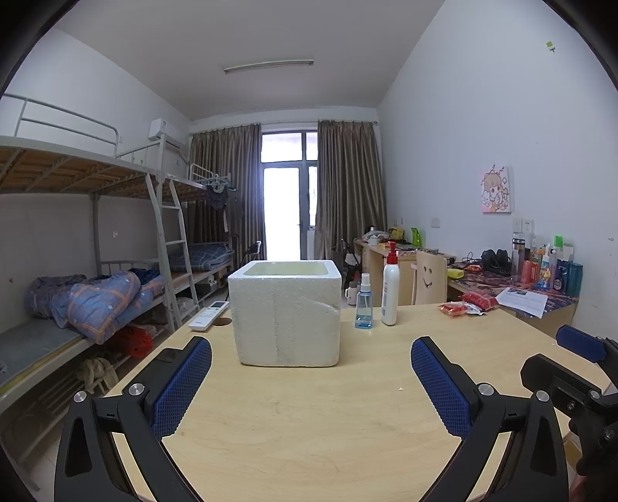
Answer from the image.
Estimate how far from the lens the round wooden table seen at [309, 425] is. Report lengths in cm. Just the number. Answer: 25.1
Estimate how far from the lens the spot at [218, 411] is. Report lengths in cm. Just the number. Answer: 26.4
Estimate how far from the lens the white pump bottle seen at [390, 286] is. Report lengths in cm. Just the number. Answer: 52.8
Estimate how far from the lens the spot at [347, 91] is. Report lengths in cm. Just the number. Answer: 291.7
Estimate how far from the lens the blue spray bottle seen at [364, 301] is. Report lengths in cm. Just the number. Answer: 52.9
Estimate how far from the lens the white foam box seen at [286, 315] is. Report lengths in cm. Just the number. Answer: 36.5
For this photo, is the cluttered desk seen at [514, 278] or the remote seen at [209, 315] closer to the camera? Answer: remote
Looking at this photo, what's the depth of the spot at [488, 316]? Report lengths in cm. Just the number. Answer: 53.0
